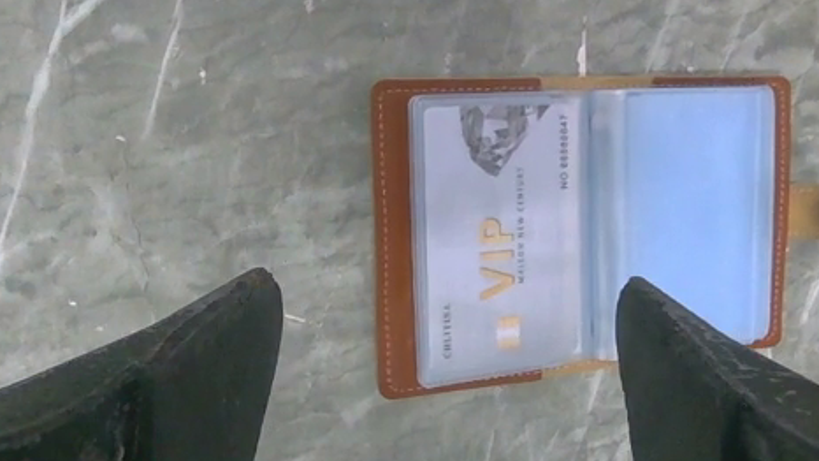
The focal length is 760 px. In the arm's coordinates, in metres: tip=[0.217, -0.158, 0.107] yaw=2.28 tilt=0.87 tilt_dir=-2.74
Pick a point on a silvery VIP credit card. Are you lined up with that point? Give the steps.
Silvery VIP credit card: pixel (498, 141)
Spot straight below the gripper: (351, 226)
Offset right in the picture ≈ 0.045 m
Offset up in the picture ≈ 0.027 m
Picture right, in the arm's axes = (cos(yaw), sin(yaw)) = (cos(2.28), sin(2.28)) = (-0.651, 0.759)
Picture up, in the arm's axes = (-sin(yaw), cos(yaw)) = (-0.759, -0.651)
Move = offset right · picture right + offset up · picture up = 0.045 · (-0.651, 0.759) + 0.027 · (-0.759, -0.651) = (-0.050, 0.017) m
Goal = tip + move = (0.217, -0.158) + (-0.050, 0.017) = (0.167, -0.141) m
Length of the move = √((-0.050)² + 0.017²) = 0.053 m
Lined up (within 0.02 m)? 0.053 ≥ 0.02, so no
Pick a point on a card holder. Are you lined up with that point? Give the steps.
Card holder: pixel (565, 185)
Spot straight below the gripper: (351, 226)
Offset right in the picture ≈ 0.069 m
Offset up in the picture ≈ 0.013 m
Picture right, in the arm's axes = (cos(yaw), sin(yaw)) = (cos(2.28), sin(2.28)) = (-0.651, 0.759)
Picture up, in the arm's axes = (-sin(yaw), cos(yaw)) = (-0.759, -0.651)
Move = offset right · picture right + offset up · picture up = 0.069 · (-0.651, 0.759) + 0.013 · (-0.759, -0.651) = (-0.055, 0.044) m
Goal = tip + move = (0.217, -0.158) + (-0.055, 0.044) = (0.162, -0.114) m
Length of the move = √((-0.055)² + 0.044²) = 0.070 m
Lined up (within 0.02 m)? 0.070 ≥ 0.02, so no
